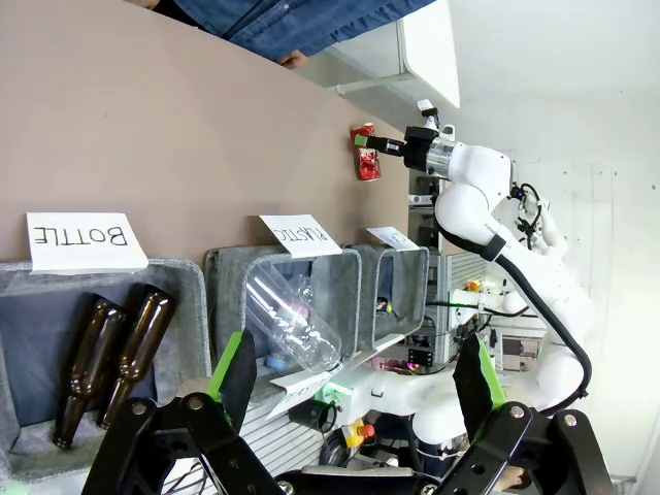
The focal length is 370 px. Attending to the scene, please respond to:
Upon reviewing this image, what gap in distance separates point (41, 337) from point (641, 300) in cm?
375.8

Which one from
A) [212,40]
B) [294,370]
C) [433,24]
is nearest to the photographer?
[212,40]

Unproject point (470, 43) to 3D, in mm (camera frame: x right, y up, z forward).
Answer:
(1070, 1588, 2394)

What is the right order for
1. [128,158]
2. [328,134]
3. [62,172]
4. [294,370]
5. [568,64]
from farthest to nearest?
[568,64]
[328,134]
[294,370]
[128,158]
[62,172]

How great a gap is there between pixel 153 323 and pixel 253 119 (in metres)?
0.370

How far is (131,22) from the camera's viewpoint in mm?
393

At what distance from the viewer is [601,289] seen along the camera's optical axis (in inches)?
106.14

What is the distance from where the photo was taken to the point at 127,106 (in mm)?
414

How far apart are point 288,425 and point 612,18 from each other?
2877 mm

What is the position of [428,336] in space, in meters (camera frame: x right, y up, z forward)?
(0.569, -0.483, 2.074)

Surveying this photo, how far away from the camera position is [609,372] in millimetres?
2635

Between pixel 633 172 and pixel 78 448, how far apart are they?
3744 mm

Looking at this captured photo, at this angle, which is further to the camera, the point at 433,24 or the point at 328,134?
the point at 433,24

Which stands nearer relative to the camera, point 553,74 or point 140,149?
point 140,149

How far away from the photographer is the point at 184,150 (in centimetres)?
49.4

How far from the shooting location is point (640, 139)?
7.691 ft

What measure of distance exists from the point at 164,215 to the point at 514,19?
2.594 meters

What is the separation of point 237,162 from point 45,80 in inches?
12.88

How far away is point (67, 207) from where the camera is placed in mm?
364

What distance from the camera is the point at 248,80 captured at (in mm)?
579

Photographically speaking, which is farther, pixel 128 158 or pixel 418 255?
pixel 418 255

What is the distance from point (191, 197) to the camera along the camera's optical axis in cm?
51.3

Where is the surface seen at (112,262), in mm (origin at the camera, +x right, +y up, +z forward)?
(-225, -10, 343)
